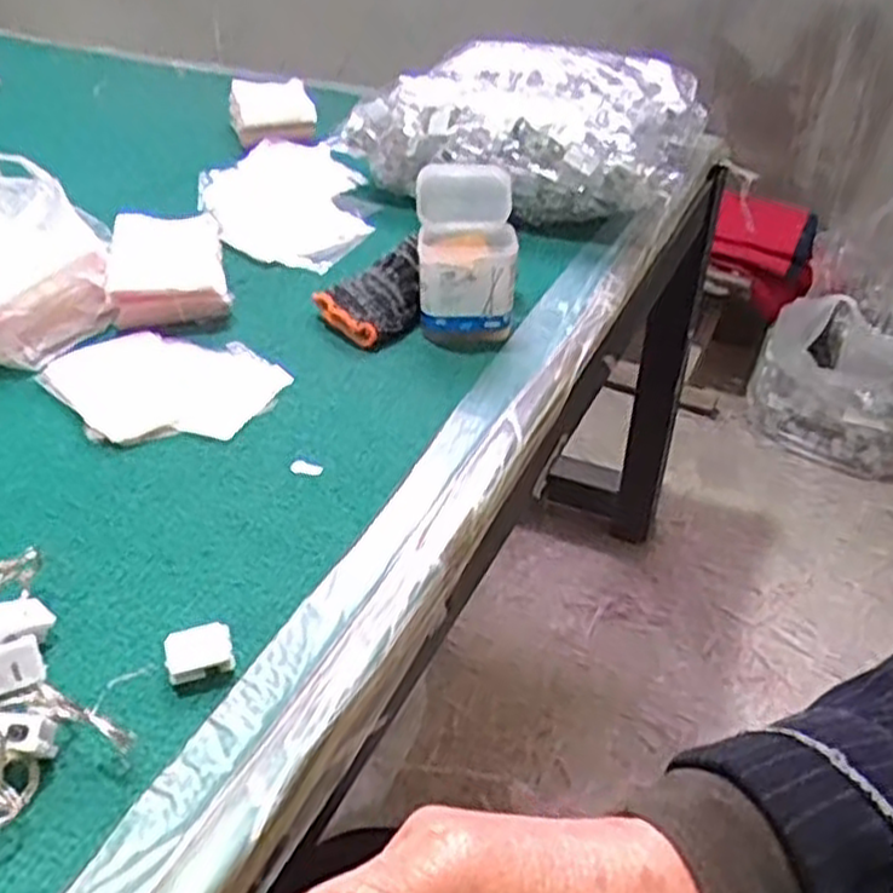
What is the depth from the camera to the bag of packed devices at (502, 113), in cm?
83.6
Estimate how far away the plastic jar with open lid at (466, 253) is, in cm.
61.9
